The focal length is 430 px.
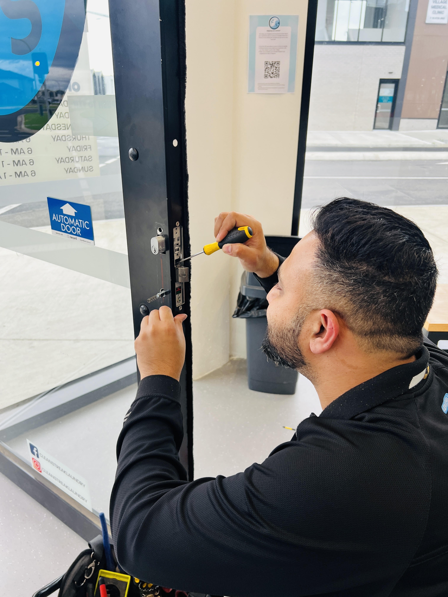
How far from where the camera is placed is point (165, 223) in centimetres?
94

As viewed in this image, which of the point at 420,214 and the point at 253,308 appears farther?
the point at 420,214

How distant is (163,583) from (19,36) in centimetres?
125

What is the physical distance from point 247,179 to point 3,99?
1.47 meters

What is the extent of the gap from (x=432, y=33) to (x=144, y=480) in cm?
261

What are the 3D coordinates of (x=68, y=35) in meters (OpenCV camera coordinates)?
(-0.35, -0.60, 0.97)

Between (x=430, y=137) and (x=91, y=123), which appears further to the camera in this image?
(x=430, y=137)

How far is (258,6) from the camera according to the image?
2.12 metres

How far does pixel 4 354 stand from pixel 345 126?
232 cm

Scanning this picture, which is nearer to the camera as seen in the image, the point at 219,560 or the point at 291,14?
the point at 219,560

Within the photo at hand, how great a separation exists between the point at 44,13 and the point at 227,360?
2.18 meters

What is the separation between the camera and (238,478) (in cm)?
70

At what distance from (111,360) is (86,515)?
644 millimetres

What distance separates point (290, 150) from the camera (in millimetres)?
2342

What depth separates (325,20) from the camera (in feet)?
7.74

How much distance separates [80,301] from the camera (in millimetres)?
1326

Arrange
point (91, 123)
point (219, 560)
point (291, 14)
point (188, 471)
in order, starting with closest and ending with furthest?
1. point (219, 560)
2. point (91, 123)
3. point (188, 471)
4. point (291, 14)

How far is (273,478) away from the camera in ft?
2.19

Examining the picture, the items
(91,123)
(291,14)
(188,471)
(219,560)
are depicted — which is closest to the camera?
(219,560)

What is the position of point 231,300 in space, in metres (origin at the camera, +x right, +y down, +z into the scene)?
(0.05, 0.01, 2.70)

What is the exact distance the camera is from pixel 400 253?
28.0 inches

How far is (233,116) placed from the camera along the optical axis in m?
2.36

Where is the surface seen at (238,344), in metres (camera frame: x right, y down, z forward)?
(0.10, 0.30, 2.84)
